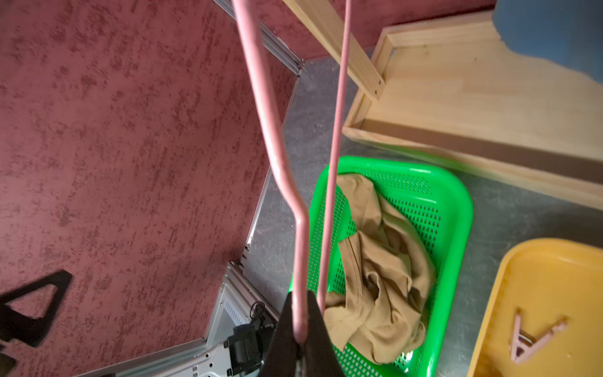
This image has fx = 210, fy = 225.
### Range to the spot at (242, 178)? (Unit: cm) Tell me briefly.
The spot at (242, 178) is at a depth of 75.0 cm.

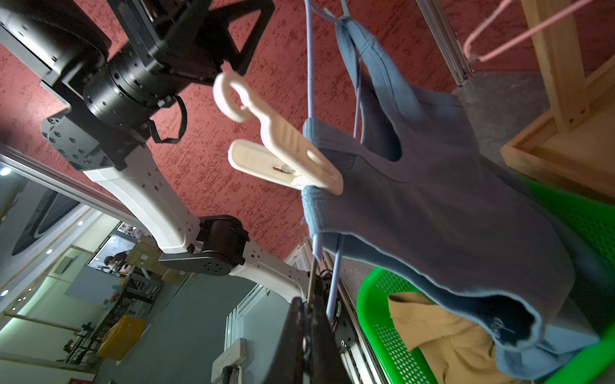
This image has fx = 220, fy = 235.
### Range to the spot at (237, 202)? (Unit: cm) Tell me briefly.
The spot at (237, 202) is at a depth of 75.3 cm.

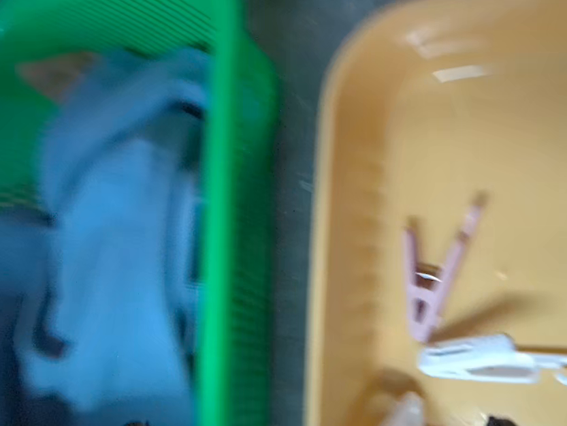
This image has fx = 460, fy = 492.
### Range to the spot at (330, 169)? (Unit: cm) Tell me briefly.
The spot at (330, 169) is at a depth of 23.3 cm.

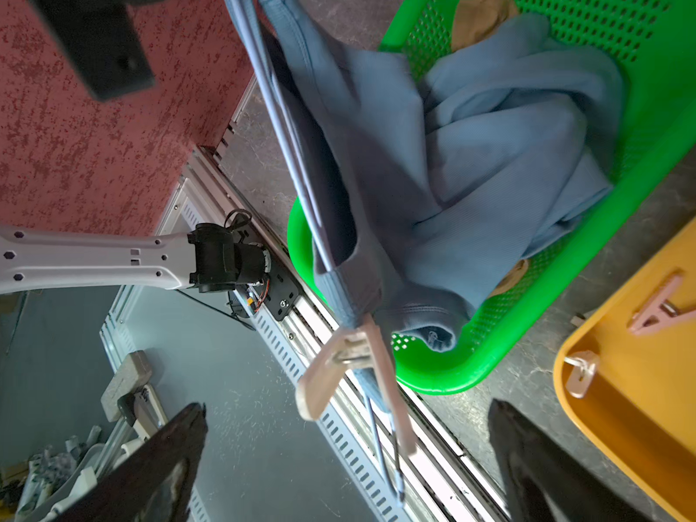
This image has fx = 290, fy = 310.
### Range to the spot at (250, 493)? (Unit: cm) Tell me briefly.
The spot at (250, 493) is at a depth of 51.5 cm.

